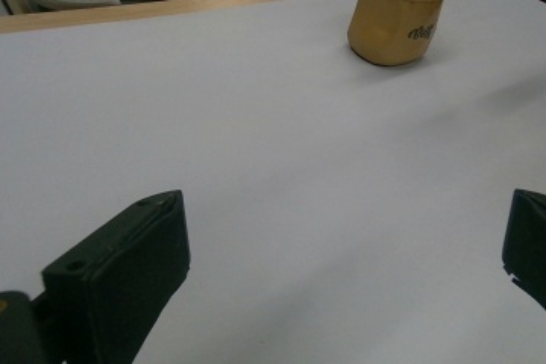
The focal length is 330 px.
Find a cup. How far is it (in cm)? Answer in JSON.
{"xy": [396, 29], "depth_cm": 28.9}
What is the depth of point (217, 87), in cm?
26.3
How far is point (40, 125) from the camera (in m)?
0.211
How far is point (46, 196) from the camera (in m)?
0.175
